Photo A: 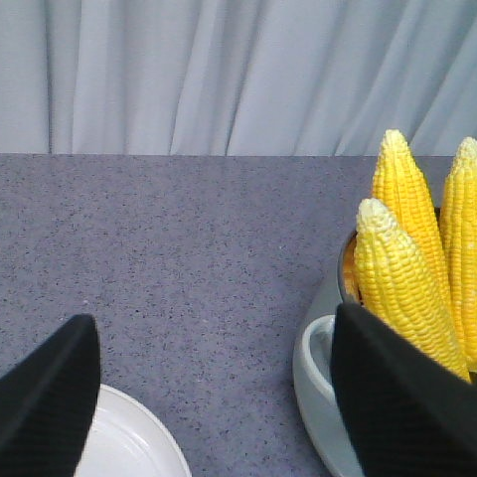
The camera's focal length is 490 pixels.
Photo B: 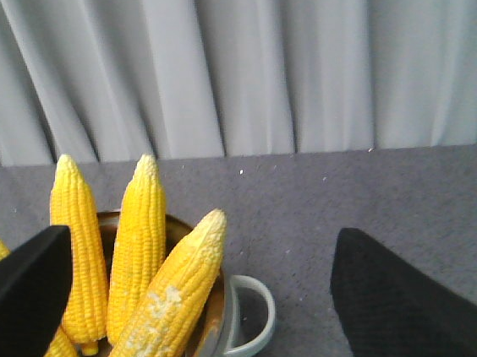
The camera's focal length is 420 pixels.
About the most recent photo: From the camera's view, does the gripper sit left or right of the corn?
right

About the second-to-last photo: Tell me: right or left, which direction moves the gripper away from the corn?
left

